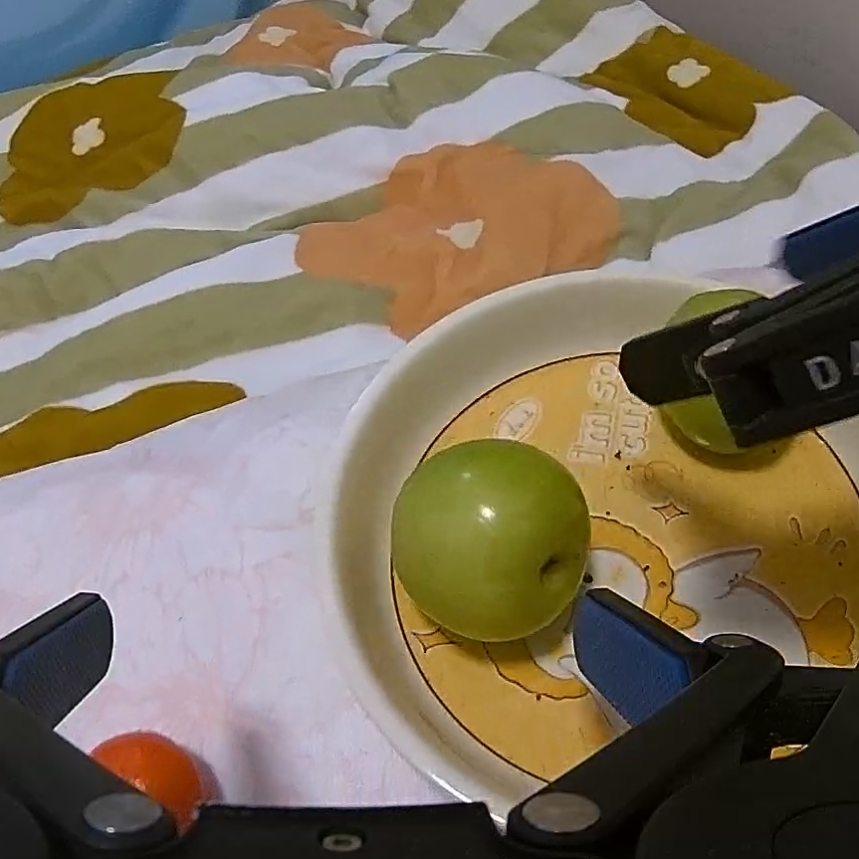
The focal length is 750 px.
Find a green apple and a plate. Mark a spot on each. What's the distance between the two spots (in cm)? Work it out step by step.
Green apple: at (491, 529), depth ≈ 18.0 cm
Plate: at (822, 550), depth ≈ 19.9 cm
Difference across the image ≈ 11.7 cm
Depth difference = 19.9 − 18.0 = 1.9 cm
Straight-line distance = √(difference across the image² + depth difference²) = √(11.7² + 1.9²) = 11.9 cm
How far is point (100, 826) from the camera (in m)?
0.06
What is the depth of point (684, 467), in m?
0.23
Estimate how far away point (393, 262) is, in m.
0.60
